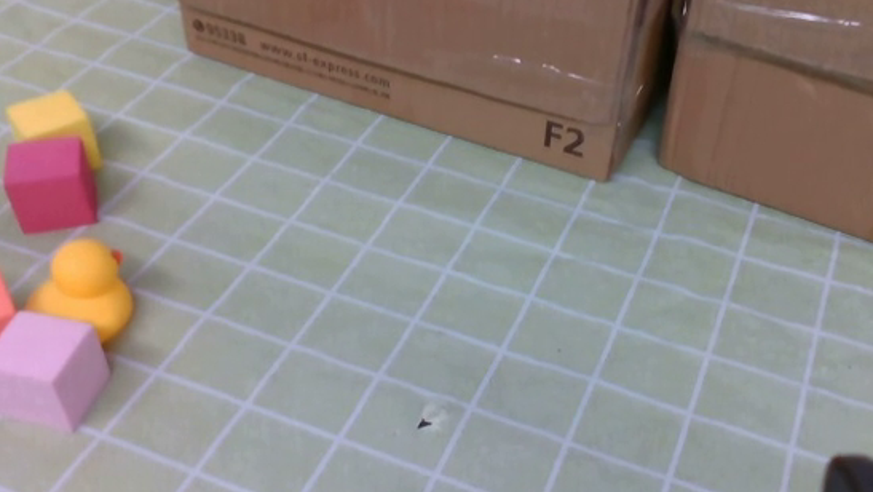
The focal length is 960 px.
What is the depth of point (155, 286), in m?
0.50
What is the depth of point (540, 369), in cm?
47.2
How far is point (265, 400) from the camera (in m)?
0.45
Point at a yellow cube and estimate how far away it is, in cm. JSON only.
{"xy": [47, 117], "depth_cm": 53.7}
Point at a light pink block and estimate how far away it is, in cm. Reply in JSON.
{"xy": [53, 365], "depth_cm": 41.1}
